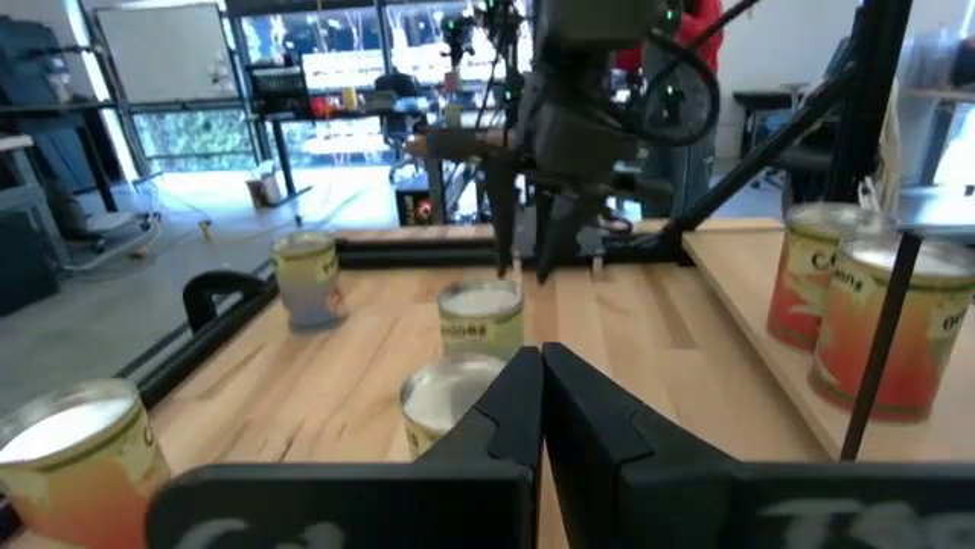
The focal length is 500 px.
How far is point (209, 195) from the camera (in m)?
4.538
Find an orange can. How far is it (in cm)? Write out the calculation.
Position in the image: (820, 221)
Endpoints: (767, 330), (851, 205)
Size in the image = √((851 − 767)² + (330 − 205)²) = 151 px
Actual size ≈ 11.3 cm
Depth = focal length × actual size ÷ size in the image = 500 × 11.3 ÷ 151 = 37.4 cm
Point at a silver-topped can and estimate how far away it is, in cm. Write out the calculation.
Position in the image: (302, 252)
Endpoints: (300, 233), (316, 327)
Size in the image = √((316 − 300)² + (327 − 233)²) = 95 px
Actual size ≈ 10.4 cm
Depth = focal length × actual size ÷ size in the image = 500 × 10.4 ÷ 95 = 54.7 cm
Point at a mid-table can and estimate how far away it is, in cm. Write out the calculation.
Position in the image: (479, 304)
Endpoints: (441, 321), (521, 321)
Size in the image = 521 − 441 = 80 px
Actual size ≈ 6.1 cm
Depth = focal length × actual size ÷ size in the image = 500 × 6.1 ÷ 80 = 38.1 cm
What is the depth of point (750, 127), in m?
4.166
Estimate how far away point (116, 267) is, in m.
3.162
